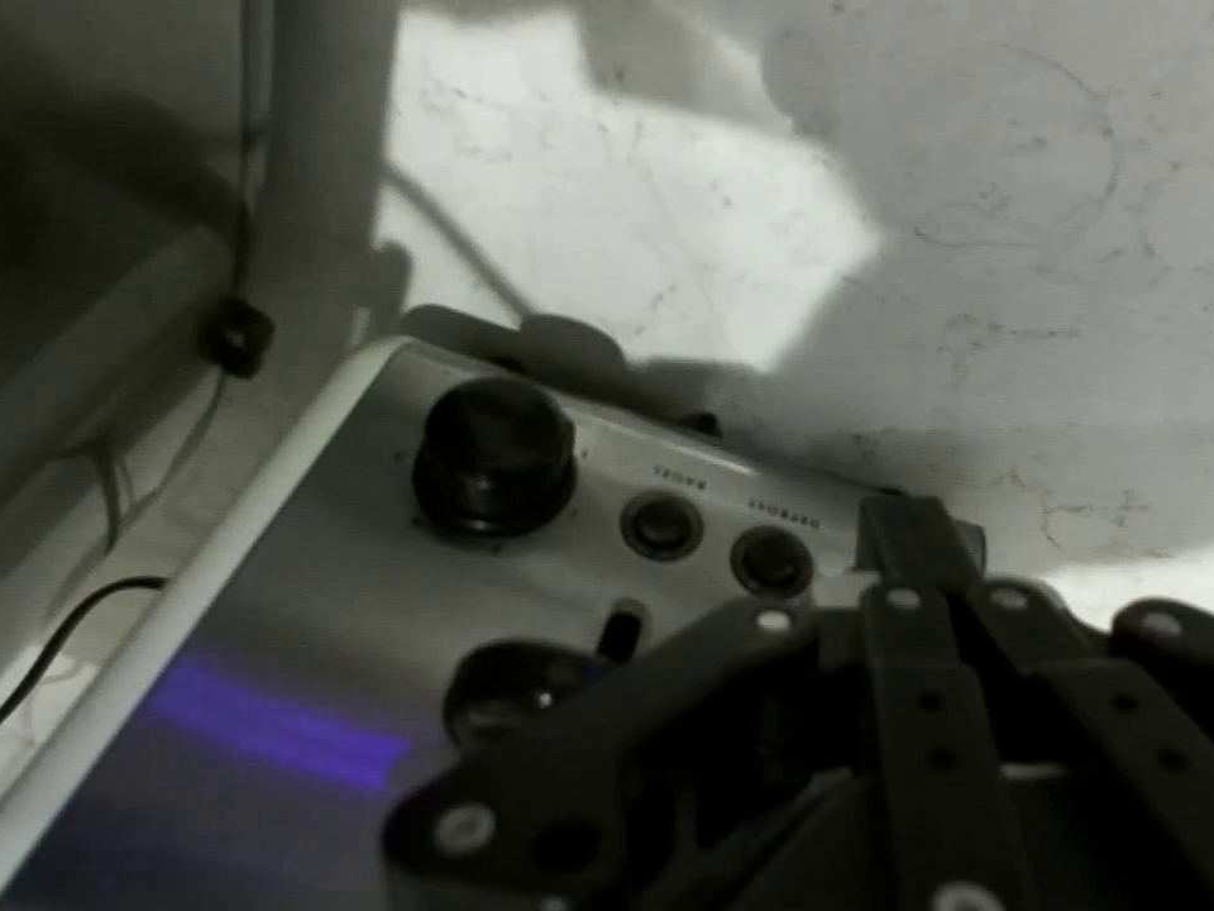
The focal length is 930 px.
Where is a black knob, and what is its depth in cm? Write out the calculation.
Position in the image: (496, 472)
Edges: (494, 377), (494, 534)
Apparent span = 534 − 377 = 157 px
True span ≈ 2.9 cm
Distance = focal length × true span / apparent span = 930 × 2.9 / 157 = 17.2 cm
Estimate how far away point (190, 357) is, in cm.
18.2
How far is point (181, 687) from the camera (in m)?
0.14
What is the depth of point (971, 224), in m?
0.17
